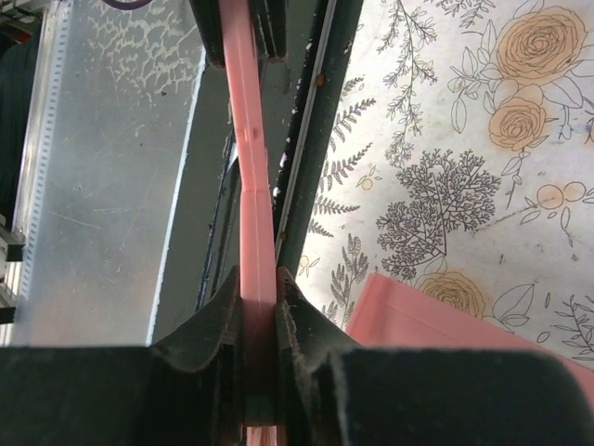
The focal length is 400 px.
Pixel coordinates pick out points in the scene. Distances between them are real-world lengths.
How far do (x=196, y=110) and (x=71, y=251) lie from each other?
0.965 ft

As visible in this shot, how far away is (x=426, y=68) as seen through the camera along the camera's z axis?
25.6cm

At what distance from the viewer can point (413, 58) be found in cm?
26.2

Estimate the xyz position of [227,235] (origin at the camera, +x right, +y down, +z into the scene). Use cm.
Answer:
(-6.1, 1.1, 34.9)

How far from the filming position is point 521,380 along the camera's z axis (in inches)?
1.33

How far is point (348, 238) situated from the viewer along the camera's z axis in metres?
0.281

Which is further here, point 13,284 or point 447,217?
point 13,284

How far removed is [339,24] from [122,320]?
37.2 cm

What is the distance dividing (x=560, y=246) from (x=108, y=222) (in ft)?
1.458

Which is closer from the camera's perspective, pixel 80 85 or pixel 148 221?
pixel 148 221

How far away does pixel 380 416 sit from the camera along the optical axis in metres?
0.031

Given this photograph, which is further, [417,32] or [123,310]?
[123,310]

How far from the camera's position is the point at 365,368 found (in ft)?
0.110

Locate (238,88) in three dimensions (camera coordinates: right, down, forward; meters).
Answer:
(-0.016, -0.037, 0.110)

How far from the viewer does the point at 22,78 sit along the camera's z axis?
0.746 m

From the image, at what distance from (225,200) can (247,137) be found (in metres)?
0.239

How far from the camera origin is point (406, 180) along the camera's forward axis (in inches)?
10.22

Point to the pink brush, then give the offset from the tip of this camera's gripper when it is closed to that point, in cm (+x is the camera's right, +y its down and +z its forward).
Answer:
[251, 139], offset (0.0, -4.4, -3.1)
